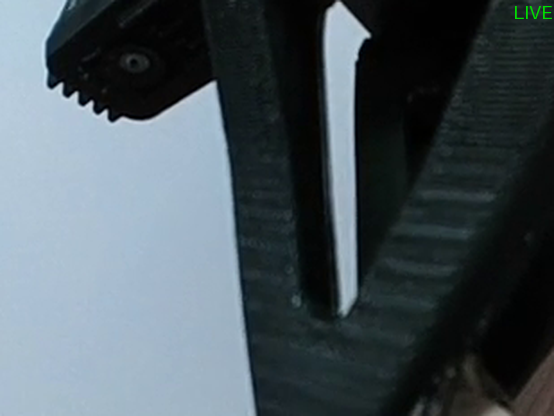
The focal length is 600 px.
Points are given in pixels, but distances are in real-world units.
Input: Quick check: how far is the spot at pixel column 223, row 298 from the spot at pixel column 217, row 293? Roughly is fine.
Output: Around 8 mm
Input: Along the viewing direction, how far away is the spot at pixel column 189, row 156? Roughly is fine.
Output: Around 699 mm
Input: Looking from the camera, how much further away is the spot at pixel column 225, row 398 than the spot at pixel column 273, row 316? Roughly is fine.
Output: Around 568 mm
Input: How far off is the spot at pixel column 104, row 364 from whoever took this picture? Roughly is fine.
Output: Around 595 mm
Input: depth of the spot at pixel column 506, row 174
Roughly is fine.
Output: Around 50 mm
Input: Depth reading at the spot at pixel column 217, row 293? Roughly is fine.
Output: Around 666 mm
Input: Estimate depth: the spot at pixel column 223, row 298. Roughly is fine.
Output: Around 666 mm
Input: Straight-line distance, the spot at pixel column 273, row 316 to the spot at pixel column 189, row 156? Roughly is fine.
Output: Around 647 mm
